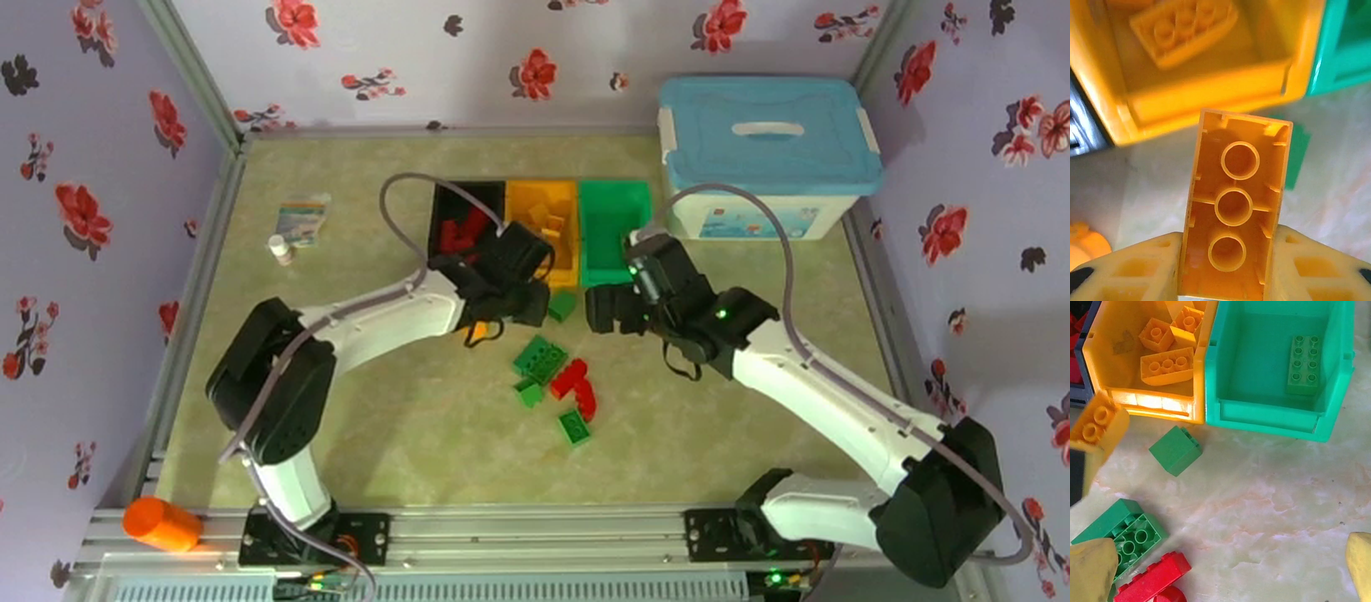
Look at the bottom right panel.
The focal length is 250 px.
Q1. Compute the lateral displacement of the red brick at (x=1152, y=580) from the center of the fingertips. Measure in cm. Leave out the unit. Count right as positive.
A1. -7

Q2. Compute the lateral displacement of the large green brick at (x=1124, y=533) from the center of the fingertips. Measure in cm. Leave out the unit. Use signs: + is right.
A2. -10

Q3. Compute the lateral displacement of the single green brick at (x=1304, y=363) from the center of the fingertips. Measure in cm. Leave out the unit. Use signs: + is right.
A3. +8

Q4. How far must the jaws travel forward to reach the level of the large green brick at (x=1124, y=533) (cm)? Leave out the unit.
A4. 11

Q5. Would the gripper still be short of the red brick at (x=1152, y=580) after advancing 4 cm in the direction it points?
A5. yes

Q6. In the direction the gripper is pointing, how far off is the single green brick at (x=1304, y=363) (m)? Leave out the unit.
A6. 0.21

